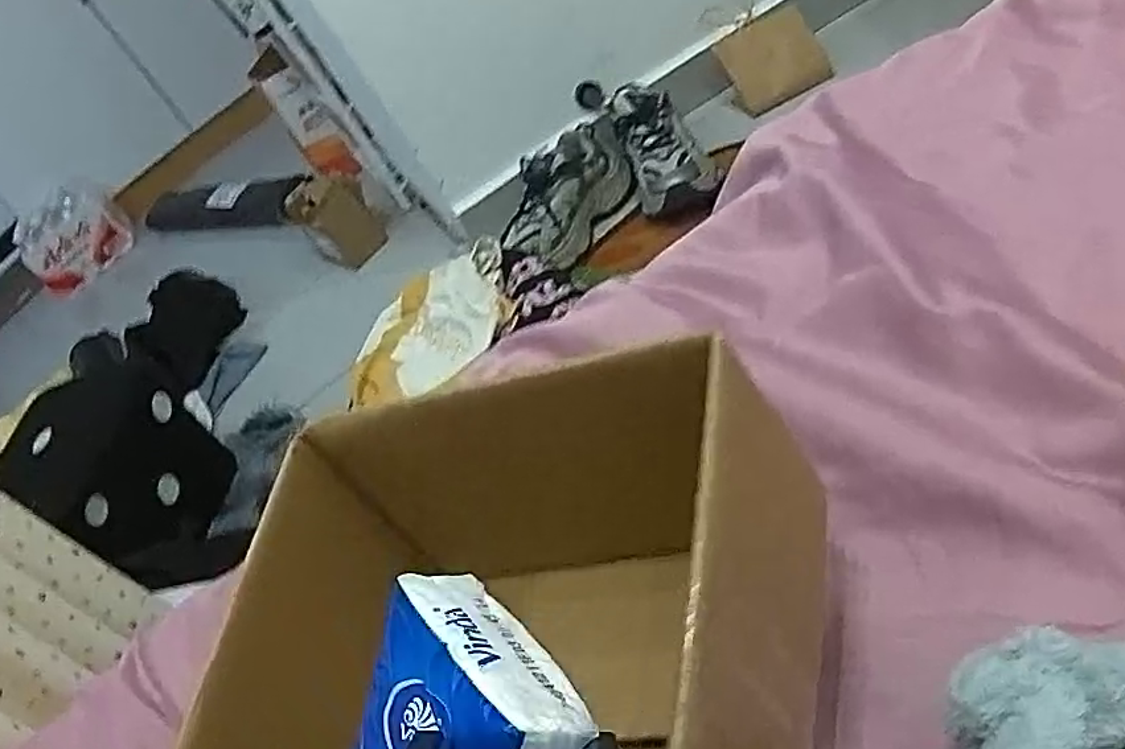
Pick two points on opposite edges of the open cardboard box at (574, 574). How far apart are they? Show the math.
Actual span ≈ 17.3 cm
Edge pixels: (244, 569), (824, 578)
Span in the image = √((824 - 244)² + (578 - 569)²) = 580 px
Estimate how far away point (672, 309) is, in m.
0.41
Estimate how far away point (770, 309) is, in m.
0.39
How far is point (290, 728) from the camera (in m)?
0.30
